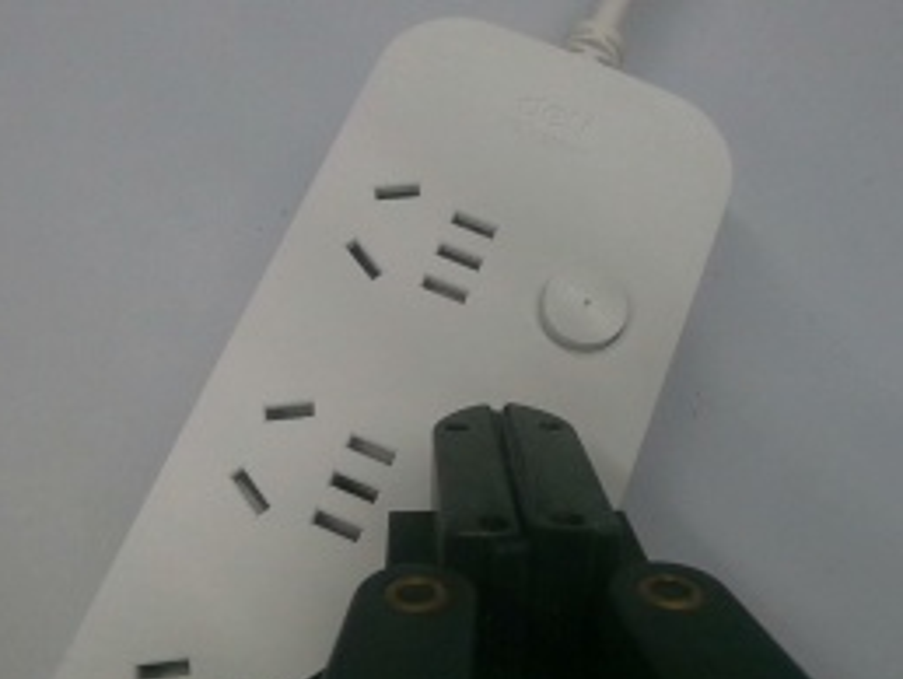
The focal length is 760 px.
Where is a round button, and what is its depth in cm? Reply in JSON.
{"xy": [586, 309], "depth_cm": 12.3}
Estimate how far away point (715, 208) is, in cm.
13.0
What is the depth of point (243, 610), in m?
0.111
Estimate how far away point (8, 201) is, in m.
0.159
